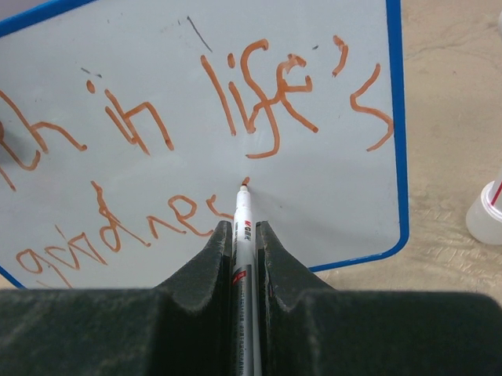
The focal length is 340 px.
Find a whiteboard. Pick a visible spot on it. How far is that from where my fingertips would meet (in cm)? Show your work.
Where the fingertips would meet: pixel (244, 253), depth ≈ 14.8 cm
Whiteboard: pixel (150, 101), depth ≈ 17.1 cm
Forward = object depth - fingertip depth = 17.1 - 14.8 = 2.3 cm
Right of the fingertips ≈ -4.7 cm
Down from the fingertips ≈ -7.2 cm
Total distance = sqrt(forward^2 + right^2 + down^2) = sqrt(2.3^2 + (-4.7)^2 + (-7.2)^2) = 8.9 cm
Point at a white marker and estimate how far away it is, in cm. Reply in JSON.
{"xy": [245, 338], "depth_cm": 9.7}
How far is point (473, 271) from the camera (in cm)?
24.2
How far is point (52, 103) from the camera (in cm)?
17.2
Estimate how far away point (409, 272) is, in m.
0.253
